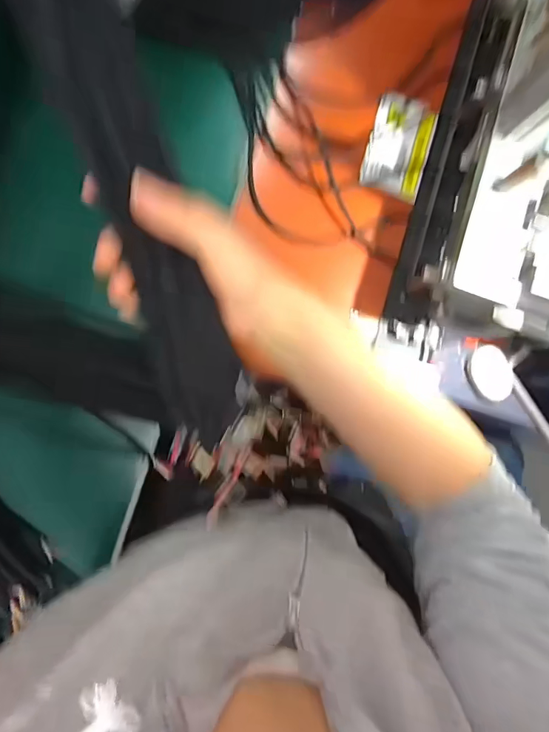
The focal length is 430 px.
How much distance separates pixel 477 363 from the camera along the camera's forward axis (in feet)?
1.68

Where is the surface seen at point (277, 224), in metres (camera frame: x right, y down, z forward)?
(0.003, -0.123, 0.371)

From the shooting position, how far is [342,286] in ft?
1.22

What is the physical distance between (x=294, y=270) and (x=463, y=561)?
0.815 feet

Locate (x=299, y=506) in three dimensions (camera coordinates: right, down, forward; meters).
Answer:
(0.024, 0.133, 0.404)

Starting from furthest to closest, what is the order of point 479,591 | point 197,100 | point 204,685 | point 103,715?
point 197,100, point 479,591, point 204,685, point 103,715

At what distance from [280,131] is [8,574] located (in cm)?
43.0

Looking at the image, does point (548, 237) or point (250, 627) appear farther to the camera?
point (548, 237)

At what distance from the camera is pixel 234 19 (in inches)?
14.53

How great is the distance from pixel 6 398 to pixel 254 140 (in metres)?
0.30

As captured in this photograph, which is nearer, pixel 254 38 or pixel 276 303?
pixel 276 303

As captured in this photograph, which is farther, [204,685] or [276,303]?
[276,303]

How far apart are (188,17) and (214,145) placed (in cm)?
10.8

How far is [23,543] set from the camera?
33.5 cm

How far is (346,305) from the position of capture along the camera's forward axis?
37.1 cm

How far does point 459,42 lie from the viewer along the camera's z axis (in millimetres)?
401

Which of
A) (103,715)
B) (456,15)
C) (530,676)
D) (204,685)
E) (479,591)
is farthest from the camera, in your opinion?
(456,15)

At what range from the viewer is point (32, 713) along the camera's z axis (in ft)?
0.54

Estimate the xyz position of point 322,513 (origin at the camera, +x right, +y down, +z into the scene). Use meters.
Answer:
(0.043, 0.132, 0.382)

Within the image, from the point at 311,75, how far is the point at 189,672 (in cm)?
45.3

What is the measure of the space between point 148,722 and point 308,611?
100 millimetres

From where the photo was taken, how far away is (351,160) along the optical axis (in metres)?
0.38

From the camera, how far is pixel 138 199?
0.707ft
